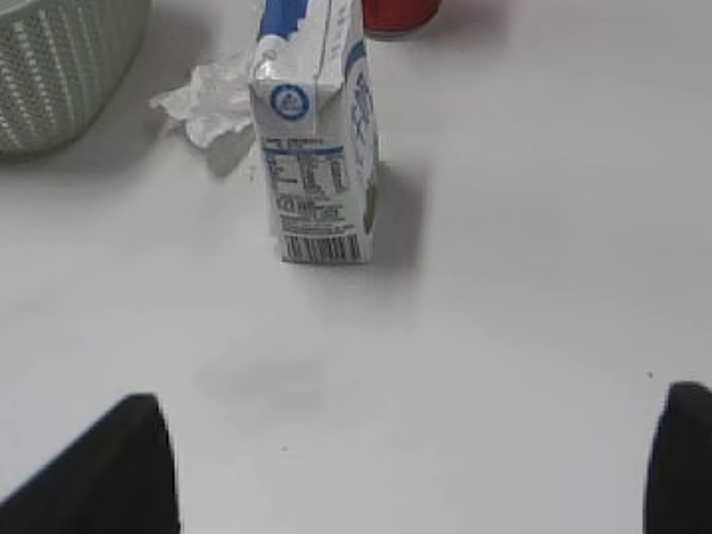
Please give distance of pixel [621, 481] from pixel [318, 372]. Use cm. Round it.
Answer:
About 12 cm
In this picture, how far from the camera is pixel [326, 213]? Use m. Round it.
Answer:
About 0.39 m
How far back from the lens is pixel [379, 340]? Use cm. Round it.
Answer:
About 39 cm
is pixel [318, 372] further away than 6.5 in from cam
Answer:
Yes
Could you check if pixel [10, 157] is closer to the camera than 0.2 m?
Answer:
No
